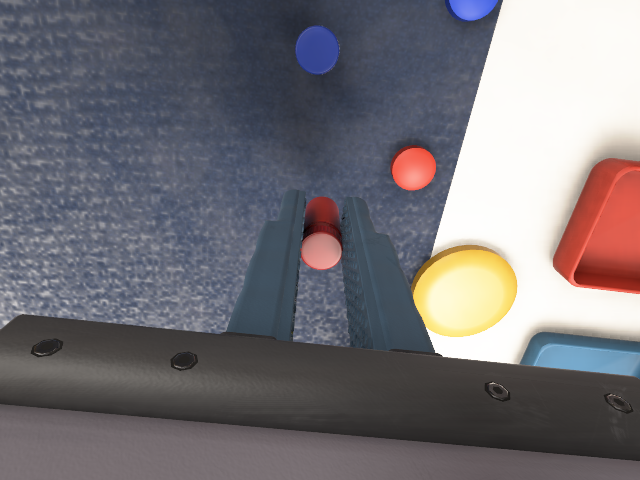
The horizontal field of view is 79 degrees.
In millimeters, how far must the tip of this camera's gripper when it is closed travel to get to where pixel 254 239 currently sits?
89

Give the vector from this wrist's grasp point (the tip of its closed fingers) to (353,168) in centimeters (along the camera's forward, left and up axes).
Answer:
(5.1, -2.1, 3.4)

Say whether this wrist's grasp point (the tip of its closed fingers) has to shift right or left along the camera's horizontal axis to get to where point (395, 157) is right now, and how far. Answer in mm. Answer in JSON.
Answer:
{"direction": "right", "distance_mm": 47}

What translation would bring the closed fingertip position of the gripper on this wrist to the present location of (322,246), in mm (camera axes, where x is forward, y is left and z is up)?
(-25, 0, -17)

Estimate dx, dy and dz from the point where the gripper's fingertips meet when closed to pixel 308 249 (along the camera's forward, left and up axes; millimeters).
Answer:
(-24, 7, -18)

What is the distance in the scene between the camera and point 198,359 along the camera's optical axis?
0.233ft

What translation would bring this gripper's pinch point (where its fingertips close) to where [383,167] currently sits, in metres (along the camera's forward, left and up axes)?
(0.051, -0.041, 0.035)

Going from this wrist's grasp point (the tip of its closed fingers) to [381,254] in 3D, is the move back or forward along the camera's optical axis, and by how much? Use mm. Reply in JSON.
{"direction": "back", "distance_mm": 64}

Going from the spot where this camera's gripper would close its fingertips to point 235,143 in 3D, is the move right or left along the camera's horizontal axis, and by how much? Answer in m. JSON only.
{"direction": "left", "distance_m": 0.056}

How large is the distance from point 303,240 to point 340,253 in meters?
0.019

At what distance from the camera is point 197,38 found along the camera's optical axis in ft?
0.742

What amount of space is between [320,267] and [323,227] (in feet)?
0.064

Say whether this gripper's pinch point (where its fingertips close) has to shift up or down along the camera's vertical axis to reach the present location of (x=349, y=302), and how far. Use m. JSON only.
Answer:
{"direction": "down", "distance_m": 0.037}

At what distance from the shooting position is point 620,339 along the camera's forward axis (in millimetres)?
320

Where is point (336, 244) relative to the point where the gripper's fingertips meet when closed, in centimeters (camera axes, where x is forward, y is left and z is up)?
(-2.5, -0.6, -1.6)

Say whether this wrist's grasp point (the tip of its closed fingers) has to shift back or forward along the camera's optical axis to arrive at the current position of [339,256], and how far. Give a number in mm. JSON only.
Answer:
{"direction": "back", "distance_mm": 22}

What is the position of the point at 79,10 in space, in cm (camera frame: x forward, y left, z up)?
(22.0, 13.6, 13.0)

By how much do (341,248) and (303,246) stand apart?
0.71 inches

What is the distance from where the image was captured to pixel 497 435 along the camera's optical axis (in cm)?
6.4

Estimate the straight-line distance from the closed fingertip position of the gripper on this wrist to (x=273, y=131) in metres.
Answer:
0.076
